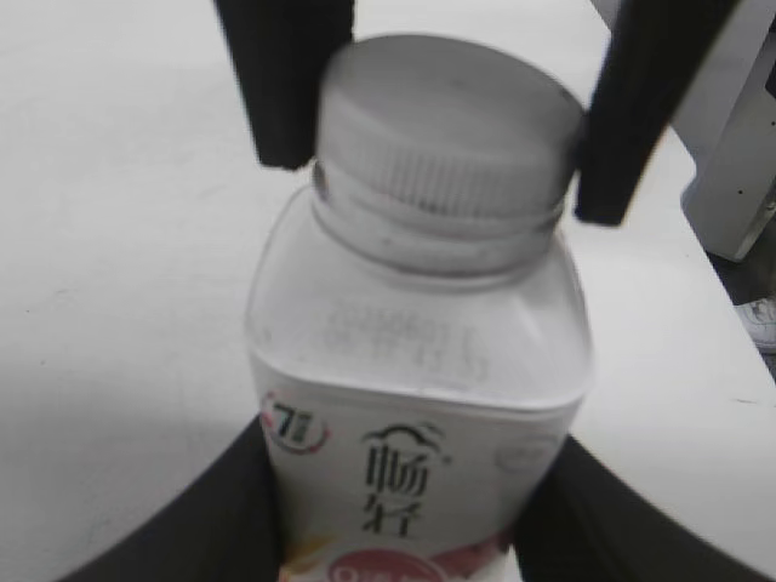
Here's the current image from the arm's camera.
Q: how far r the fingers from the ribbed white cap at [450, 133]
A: 6.9cm
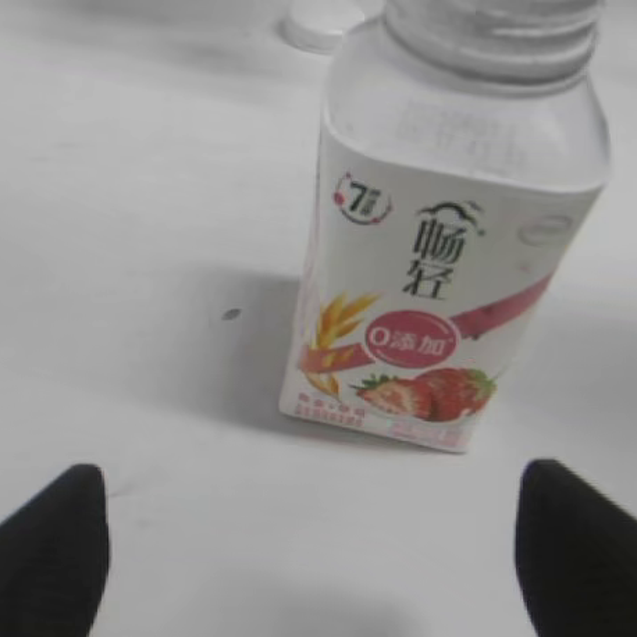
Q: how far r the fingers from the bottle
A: 5.6cm
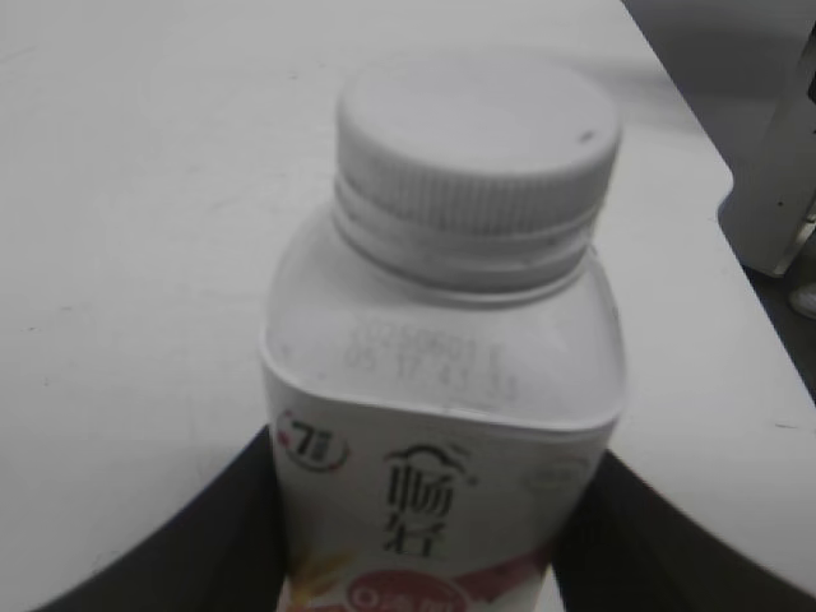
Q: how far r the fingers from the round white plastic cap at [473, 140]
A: 6.8cm
